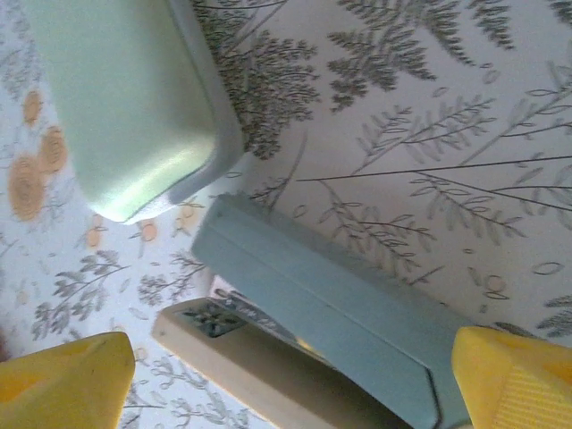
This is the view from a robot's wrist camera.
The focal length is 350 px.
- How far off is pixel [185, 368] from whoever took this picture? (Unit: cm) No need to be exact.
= 18
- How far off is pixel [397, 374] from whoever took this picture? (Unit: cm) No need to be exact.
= 10
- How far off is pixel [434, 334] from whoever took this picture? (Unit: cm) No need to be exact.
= 10
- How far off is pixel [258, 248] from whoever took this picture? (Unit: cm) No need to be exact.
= 12
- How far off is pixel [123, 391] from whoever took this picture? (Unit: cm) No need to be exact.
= 9
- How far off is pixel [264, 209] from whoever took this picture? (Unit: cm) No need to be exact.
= 15
